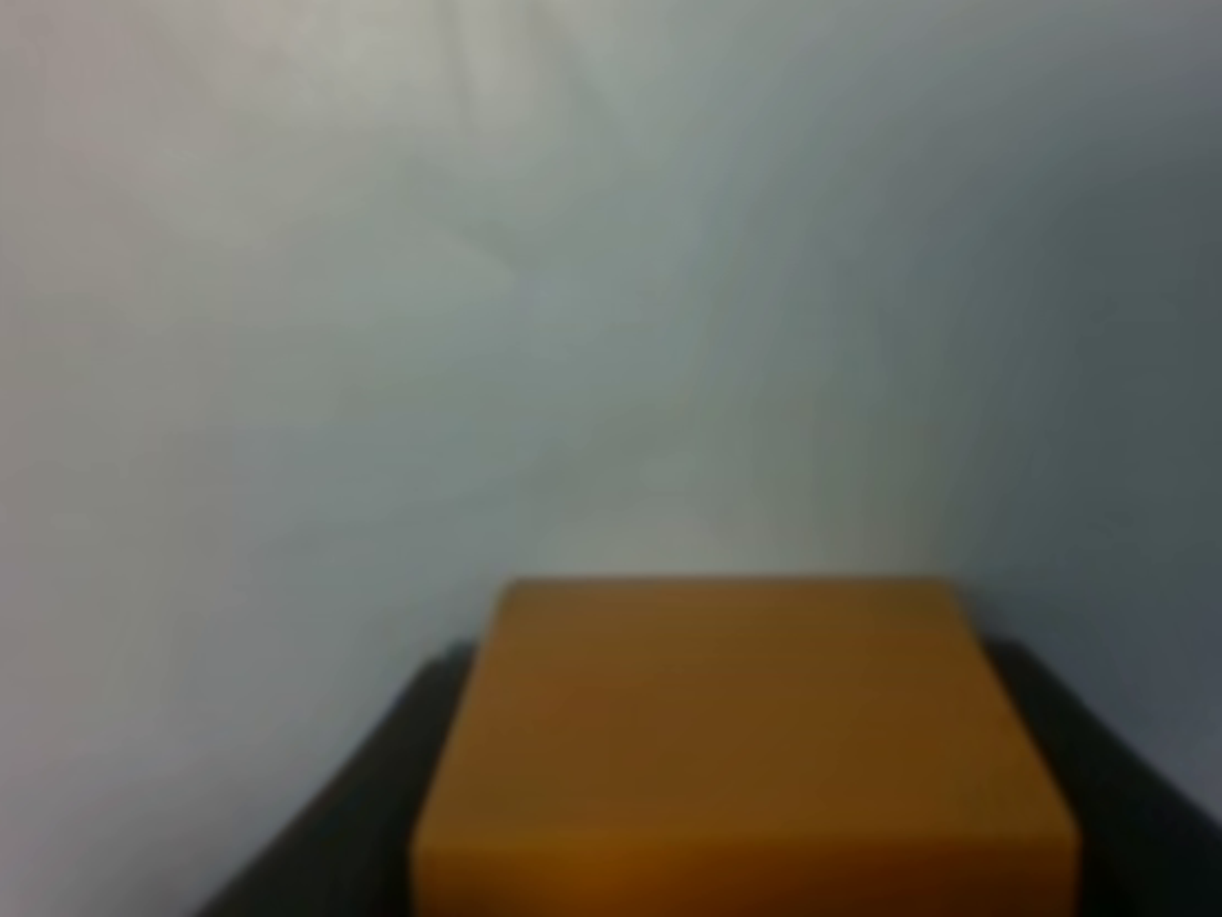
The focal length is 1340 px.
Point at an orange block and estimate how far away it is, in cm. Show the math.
Position in the image: (674, 749)
Opposite edges: (448, 748), (1034, 748)
Size in pixels = 1034 - 448 = 586 px
Physical size ~ 4.8 cm
Depth = focal length * physical size / size in pixels = 1340 * 4.8 / 586 = 11.0 cm
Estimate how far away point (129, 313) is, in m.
0.128
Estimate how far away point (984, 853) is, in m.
0.100
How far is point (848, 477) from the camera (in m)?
0.135
